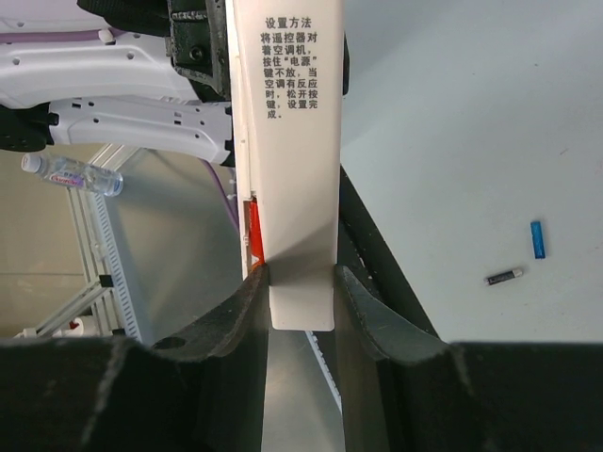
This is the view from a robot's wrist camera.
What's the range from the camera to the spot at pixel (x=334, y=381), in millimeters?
522 mm.
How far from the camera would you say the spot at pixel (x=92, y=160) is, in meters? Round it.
0.85 m.
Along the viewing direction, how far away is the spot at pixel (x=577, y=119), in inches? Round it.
17 in.
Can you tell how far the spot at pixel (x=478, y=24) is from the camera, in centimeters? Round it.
49 cm.
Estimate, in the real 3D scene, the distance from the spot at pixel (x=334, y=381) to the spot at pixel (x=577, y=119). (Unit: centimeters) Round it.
45 cm.
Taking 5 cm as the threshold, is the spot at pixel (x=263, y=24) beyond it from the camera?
Yes.
